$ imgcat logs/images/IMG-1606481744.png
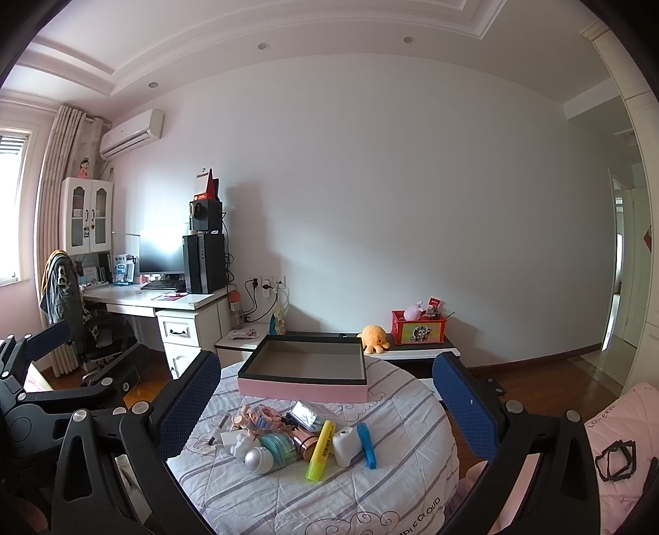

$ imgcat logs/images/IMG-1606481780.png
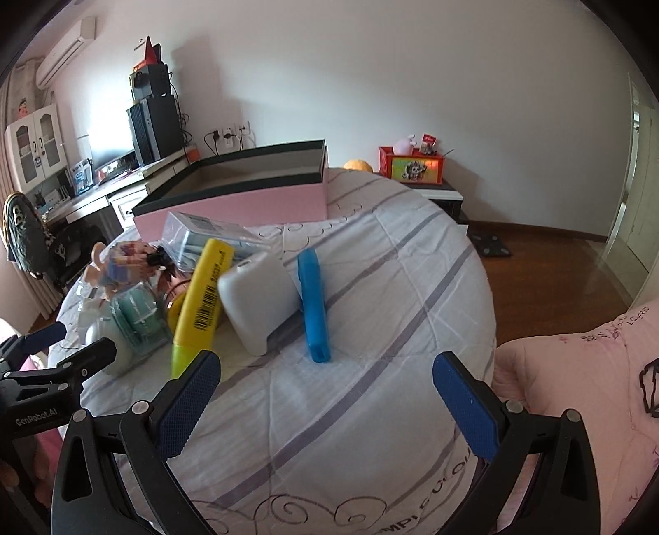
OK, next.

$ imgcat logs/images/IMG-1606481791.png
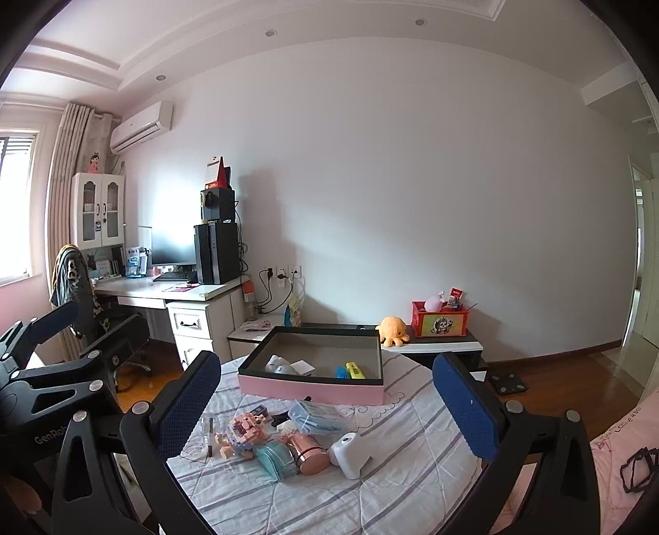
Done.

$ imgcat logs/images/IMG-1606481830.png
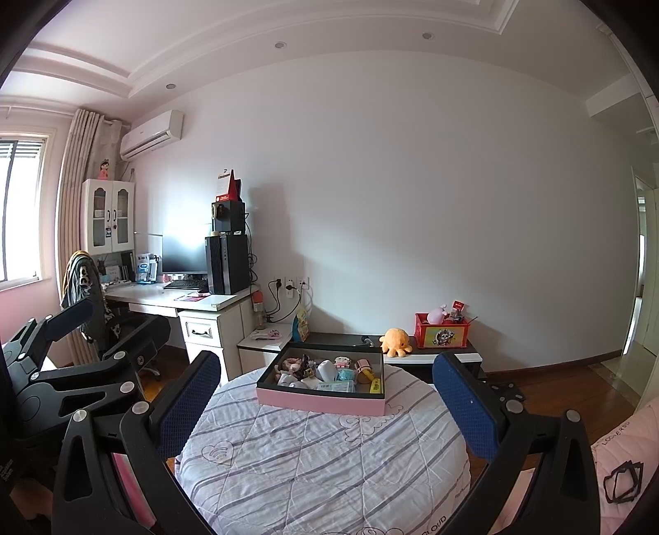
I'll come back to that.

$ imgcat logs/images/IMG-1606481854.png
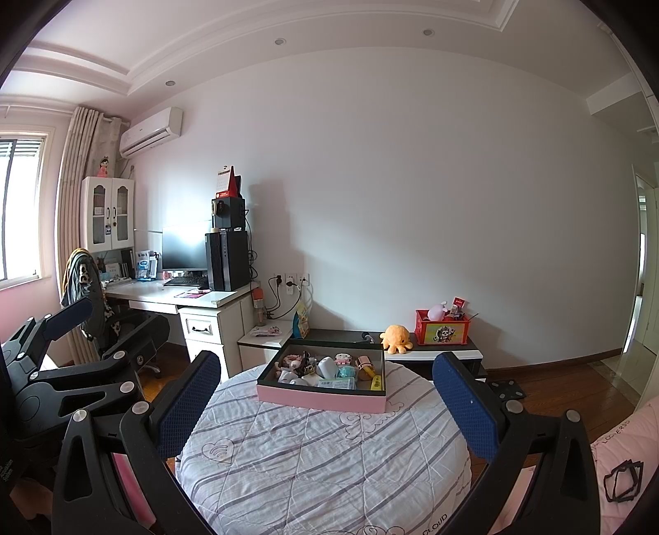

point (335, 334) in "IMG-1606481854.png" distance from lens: 66.1in
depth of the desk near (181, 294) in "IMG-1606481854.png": 57.2in
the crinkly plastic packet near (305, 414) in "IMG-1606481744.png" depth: 14.8in
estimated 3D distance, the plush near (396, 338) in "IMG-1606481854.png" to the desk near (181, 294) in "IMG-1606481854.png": 53.3in
